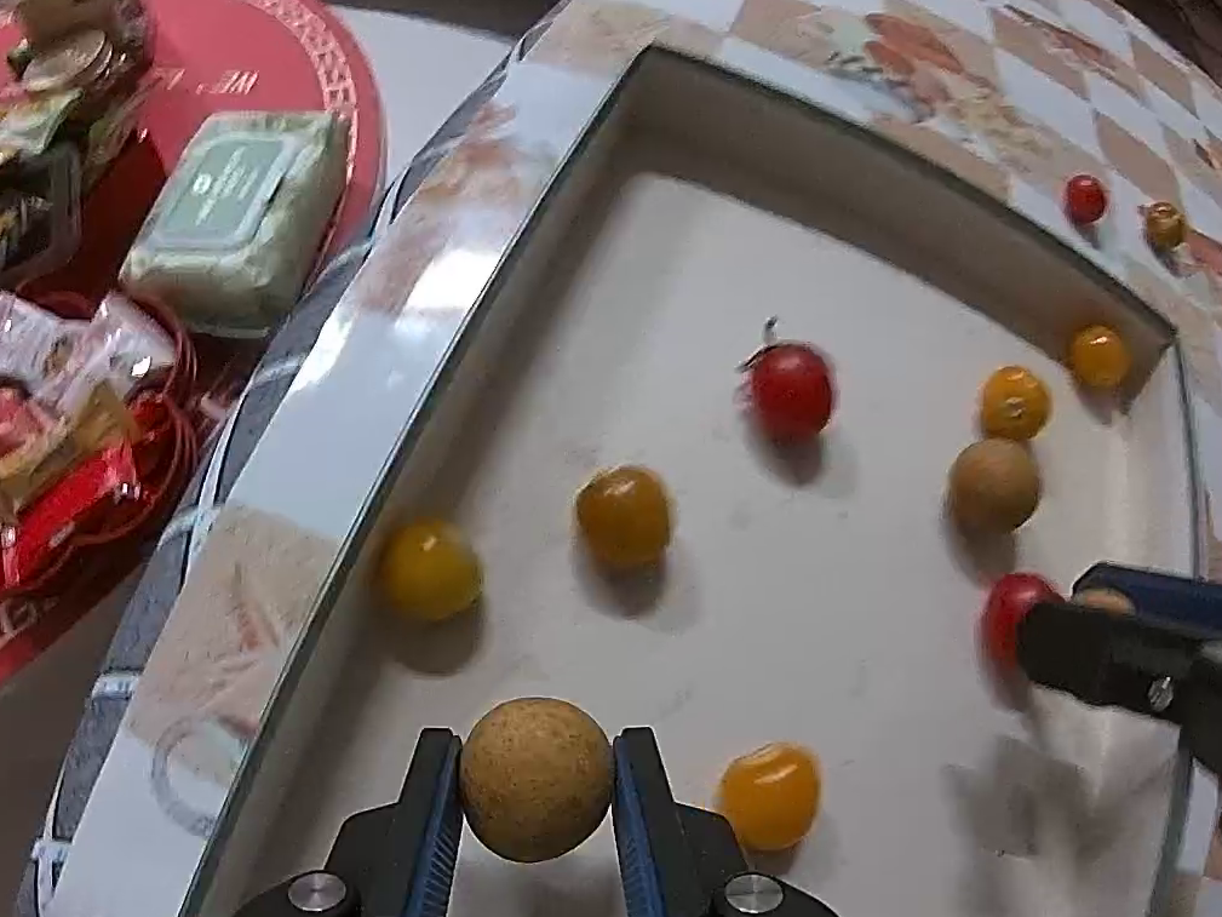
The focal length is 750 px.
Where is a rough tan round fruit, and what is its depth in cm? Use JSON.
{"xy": [533, 756], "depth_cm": 10.9}
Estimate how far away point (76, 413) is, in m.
0.325
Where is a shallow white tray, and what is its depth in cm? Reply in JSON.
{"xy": [816, 597], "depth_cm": 17.2}
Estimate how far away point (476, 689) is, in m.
0.160
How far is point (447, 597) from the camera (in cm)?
15.1
